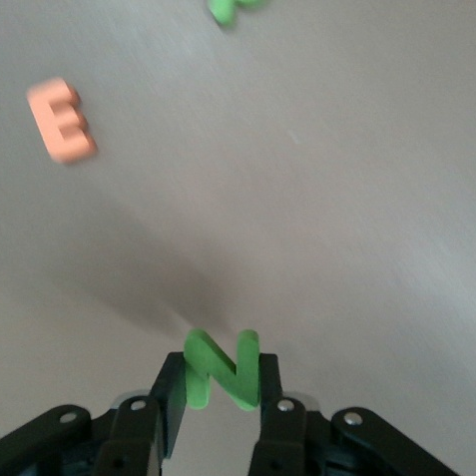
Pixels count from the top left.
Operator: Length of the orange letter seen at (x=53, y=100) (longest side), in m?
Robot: 0.036m.
